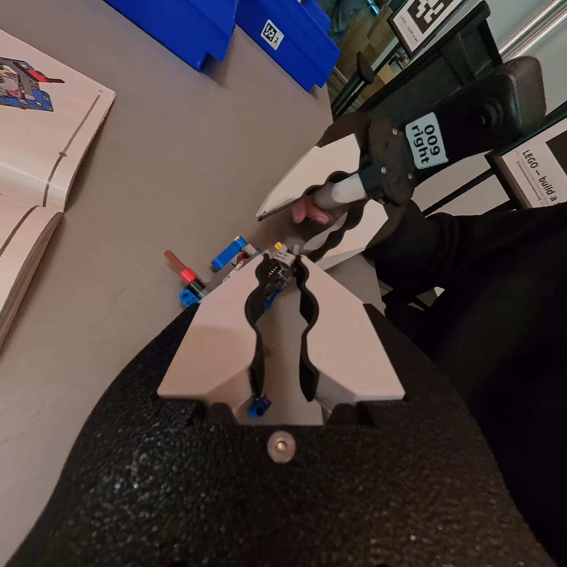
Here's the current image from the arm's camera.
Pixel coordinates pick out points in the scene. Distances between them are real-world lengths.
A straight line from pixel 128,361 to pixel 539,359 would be 35.5 cm long.
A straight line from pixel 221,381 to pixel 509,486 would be 29.6 cm long.
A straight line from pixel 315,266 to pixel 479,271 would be 32.4 cm long.
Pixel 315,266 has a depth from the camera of 12.3 cm.
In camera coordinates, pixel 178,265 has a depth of 15.8 cm.
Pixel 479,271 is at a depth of 32.7 cm.
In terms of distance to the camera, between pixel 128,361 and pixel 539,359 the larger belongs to pixel 539,359.
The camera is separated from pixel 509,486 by 20.7 cm.
